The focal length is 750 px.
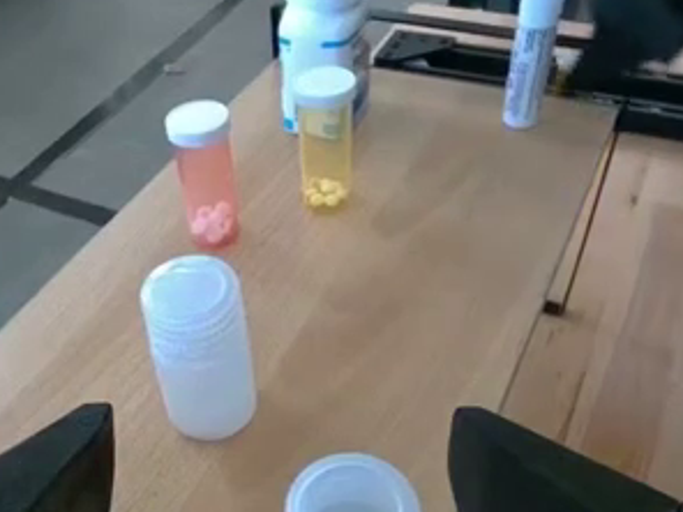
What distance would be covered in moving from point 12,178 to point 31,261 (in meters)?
0.425

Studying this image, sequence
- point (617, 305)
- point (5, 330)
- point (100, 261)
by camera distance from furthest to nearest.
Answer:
point (617, 305)
point (100, 261)
point (5, 330)

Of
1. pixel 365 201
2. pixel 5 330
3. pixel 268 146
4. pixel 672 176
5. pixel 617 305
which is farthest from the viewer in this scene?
pixel 672 176

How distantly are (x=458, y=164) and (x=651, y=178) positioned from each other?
30.7cm

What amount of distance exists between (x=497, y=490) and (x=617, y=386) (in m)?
0.407

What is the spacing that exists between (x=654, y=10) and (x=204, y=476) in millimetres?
281

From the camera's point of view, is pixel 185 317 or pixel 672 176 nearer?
pixel 185 317

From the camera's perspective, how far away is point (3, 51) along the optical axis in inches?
110.26

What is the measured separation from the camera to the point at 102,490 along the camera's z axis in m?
0.090

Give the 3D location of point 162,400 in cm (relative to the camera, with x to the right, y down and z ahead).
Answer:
(-6.8, 5.4, 27.3)

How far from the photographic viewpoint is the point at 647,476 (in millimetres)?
424

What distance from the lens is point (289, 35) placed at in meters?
0.373

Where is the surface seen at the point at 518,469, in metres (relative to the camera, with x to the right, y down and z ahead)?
(0.020, 0.025, 0.090)

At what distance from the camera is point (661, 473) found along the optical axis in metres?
0.425

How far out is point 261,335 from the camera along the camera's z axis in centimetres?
29.9

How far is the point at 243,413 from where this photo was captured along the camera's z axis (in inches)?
10.30

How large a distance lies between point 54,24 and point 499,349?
3.122 meters

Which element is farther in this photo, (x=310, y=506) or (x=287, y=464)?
(x=287, y=464)

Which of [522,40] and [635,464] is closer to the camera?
[522,40]

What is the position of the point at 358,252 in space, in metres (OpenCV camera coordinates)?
(0.006, -0.001, 0.336)

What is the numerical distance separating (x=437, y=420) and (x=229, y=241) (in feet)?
0.429

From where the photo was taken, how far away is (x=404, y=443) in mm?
260

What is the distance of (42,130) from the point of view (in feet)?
7.703
